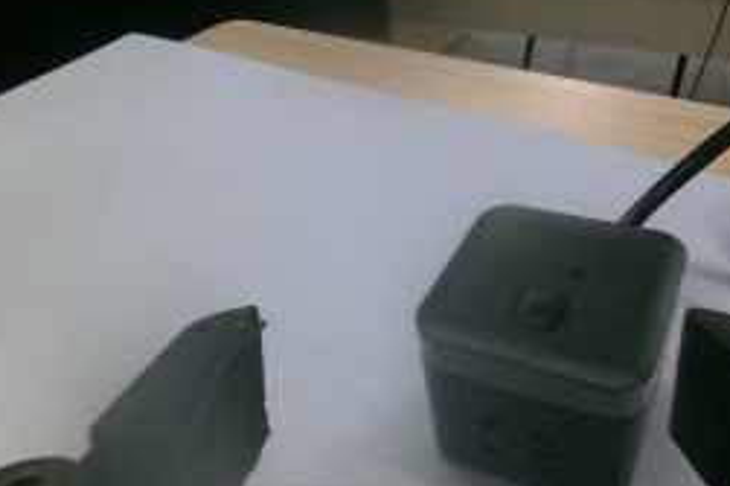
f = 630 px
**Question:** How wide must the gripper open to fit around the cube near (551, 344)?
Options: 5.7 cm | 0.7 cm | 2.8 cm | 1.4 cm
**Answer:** 5.7 cm

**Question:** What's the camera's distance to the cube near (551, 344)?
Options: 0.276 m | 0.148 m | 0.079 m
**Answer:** 0.148 m

